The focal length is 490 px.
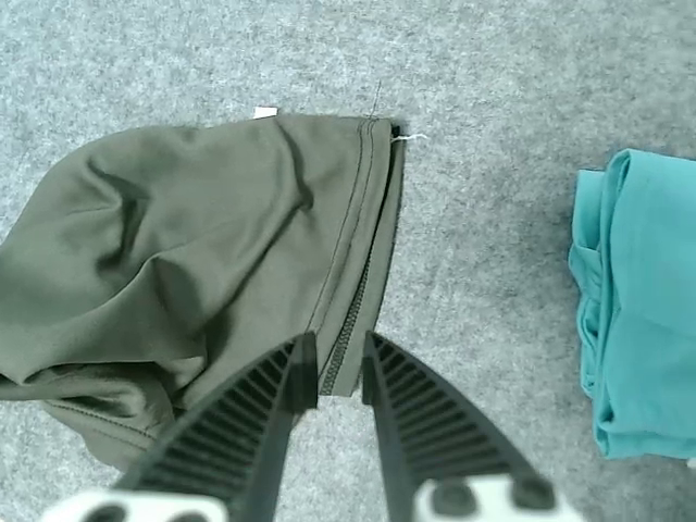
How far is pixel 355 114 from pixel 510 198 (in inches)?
3.95

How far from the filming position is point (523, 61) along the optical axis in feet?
0.896

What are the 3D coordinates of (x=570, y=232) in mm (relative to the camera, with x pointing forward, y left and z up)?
(266, -121, 16)

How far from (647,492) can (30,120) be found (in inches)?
16.54

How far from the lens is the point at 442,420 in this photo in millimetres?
96

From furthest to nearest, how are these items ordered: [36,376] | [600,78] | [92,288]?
[600,78], [92,288], [36,376]

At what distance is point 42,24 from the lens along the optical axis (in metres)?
0.317

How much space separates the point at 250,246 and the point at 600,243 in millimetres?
178

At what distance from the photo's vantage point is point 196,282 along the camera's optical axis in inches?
10.68

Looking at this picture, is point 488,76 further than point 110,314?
Yes

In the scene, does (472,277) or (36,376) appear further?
(472,277)

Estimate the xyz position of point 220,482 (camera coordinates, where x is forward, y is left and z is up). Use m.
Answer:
(0.082, 0.021, -0.037)

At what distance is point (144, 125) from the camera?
30.3 centimetres

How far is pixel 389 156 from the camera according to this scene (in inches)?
10.49

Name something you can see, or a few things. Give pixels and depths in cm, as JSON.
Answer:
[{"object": "olive shirt", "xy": [186, 250], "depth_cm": 27.4}, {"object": "teal shirt", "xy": [642, 327], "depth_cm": 22.3}]

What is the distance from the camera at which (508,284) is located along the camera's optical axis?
269 mm

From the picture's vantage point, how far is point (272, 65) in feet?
0.966

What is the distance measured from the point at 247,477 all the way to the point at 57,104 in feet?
1.032
